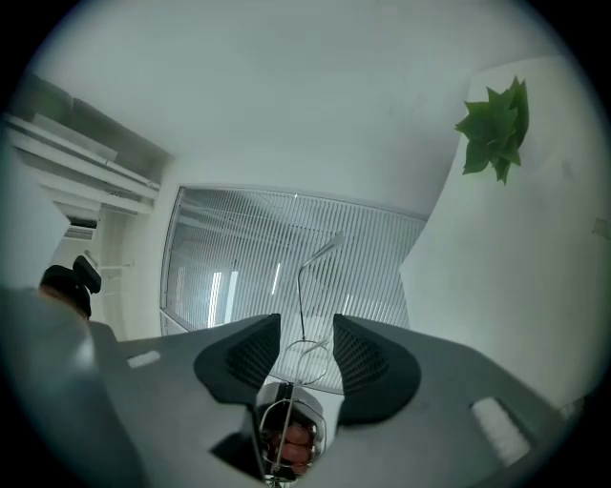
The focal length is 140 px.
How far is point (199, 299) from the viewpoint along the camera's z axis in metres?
0.750

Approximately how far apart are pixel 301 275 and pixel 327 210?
0.338m

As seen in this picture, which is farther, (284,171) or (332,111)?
(284,171)

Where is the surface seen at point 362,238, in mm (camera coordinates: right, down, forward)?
(259, -28, 637)

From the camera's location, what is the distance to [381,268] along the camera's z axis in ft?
1.987

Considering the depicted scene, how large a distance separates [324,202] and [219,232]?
615 millimetres

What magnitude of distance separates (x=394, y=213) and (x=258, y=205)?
69.7 cm

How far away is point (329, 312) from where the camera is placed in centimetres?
62.3

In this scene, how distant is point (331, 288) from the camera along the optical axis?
635mm

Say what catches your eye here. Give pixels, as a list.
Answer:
- glasses (300,285)

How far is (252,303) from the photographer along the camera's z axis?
2.245 feet

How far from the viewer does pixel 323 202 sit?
0.687m

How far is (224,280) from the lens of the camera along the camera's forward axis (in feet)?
2.378

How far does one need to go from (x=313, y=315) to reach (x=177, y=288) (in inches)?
38.02

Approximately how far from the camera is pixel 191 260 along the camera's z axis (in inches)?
31.35

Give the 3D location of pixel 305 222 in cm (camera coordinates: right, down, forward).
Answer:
(-0.3, -10.8, 69.2)

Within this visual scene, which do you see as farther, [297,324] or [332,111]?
[297,324]
